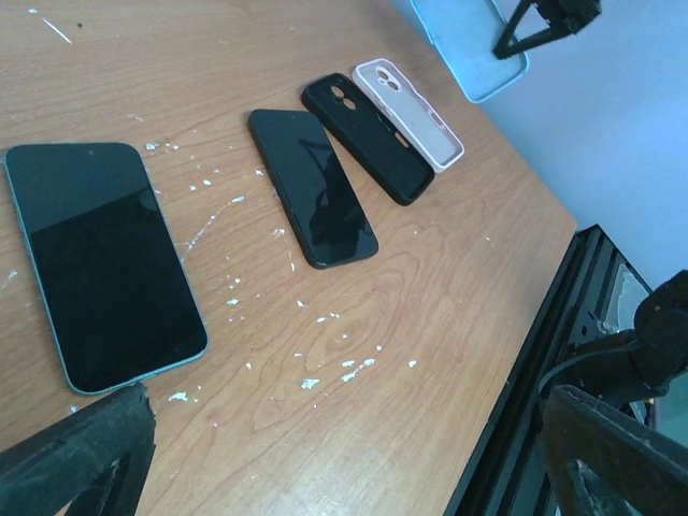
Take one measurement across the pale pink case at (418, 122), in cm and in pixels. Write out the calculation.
True span ~ 15.6 cm
Edge pixels: (364, 62), (454, 162)
Apparent span = sqrt((454 - 364)**2 + (162 - 62)**2) = 135 px
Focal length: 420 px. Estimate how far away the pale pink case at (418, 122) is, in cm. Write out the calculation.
Depth = focal length * true span / apparent span = 420 * 15.6 / 135 = 48.5 cm
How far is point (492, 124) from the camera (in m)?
0.619
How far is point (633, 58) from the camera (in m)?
0.533
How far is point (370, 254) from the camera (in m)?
0.345
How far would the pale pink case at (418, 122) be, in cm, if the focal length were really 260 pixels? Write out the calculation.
Depth = focal length * true span / apparent span = 260 * 15.6 / 135 = 30.0 cm
